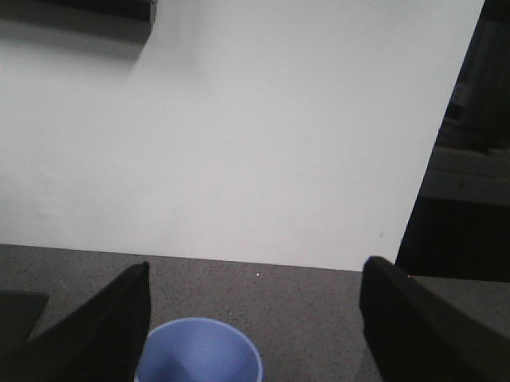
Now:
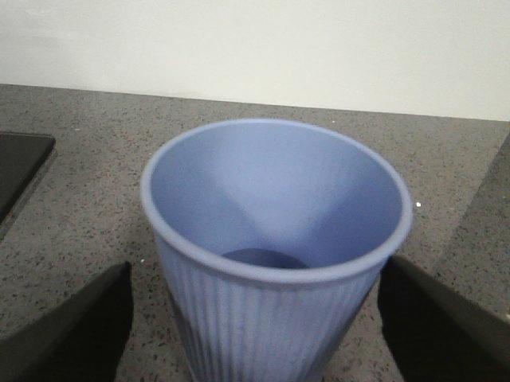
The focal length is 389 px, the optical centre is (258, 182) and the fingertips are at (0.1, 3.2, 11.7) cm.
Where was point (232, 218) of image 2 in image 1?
[181, 374]
